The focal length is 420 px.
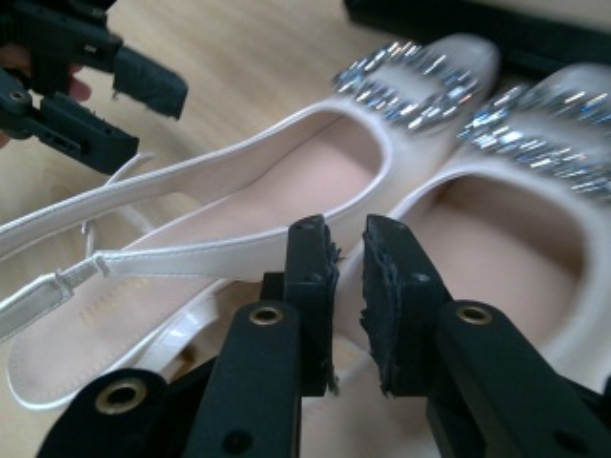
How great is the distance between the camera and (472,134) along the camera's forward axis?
0.489 ft

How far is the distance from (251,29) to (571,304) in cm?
27.4

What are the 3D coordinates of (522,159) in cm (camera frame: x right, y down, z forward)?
(7.3, -2.4, 13.9)

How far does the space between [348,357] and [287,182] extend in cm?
8.4

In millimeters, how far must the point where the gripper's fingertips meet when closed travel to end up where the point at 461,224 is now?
85

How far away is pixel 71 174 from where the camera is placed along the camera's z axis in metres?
0.328

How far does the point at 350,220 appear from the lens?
14.7 centimetres

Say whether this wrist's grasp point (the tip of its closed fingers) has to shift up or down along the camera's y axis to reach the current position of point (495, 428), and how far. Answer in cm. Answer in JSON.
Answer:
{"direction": "down", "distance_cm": 1.8}

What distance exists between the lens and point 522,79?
0.192 metres

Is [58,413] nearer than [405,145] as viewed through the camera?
No

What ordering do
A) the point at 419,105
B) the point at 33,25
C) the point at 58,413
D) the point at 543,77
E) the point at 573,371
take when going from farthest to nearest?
the point at 58,413 > the point at 33,25 > the point at 543,77 > the point at 419,105 > the point at 573,371

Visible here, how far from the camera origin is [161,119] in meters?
0.306

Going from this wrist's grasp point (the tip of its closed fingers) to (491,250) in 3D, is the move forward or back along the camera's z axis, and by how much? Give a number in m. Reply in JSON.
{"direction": "forward", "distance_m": 0.054}

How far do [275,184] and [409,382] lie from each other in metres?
0.133

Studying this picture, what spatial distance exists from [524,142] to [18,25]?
0.234m

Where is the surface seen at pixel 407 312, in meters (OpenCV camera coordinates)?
(0.019, 0.015, 0.075)

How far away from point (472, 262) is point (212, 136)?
182 mm

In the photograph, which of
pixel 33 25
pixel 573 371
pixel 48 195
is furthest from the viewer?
pixel 48 195

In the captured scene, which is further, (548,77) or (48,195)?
(48,195)

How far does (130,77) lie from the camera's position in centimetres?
21.8

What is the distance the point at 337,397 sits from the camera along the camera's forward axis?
0.546 ft

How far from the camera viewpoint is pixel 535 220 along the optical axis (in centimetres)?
16.3

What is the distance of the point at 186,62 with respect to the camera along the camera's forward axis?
1.071ft

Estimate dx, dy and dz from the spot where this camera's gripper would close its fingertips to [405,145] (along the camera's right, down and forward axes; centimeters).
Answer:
(2.7, -3.8, 4.3)

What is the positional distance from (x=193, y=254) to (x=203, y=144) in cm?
14.7

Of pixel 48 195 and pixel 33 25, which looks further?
pixel 48 195

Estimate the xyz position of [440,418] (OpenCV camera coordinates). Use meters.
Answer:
(0.023, 0.033, 0.070)
